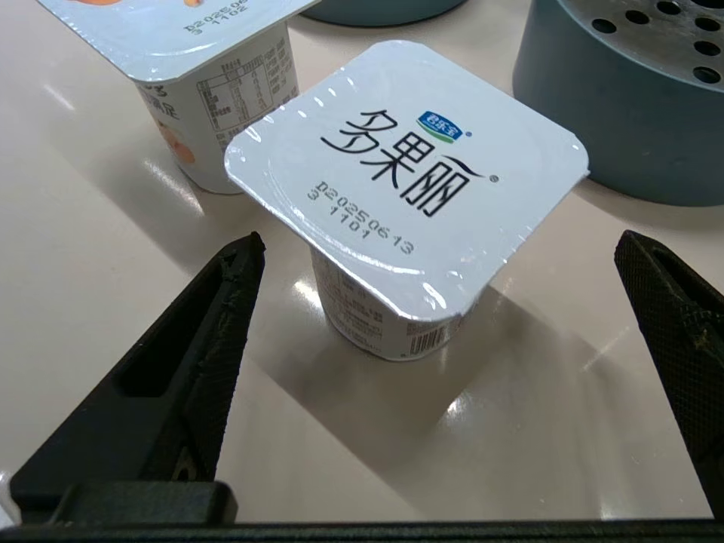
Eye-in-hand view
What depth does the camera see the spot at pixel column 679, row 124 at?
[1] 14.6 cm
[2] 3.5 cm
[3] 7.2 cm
[1]
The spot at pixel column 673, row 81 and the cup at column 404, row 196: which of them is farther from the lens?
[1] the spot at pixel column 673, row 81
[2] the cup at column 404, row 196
[1]
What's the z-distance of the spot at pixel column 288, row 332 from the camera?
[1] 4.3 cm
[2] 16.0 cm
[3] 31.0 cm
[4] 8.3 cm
[2]
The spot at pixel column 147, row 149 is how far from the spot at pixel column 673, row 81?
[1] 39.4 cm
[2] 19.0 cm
[2]
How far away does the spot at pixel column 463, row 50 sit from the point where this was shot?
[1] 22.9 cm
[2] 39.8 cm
[1]
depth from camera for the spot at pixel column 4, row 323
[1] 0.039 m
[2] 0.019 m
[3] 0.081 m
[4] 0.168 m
[4]
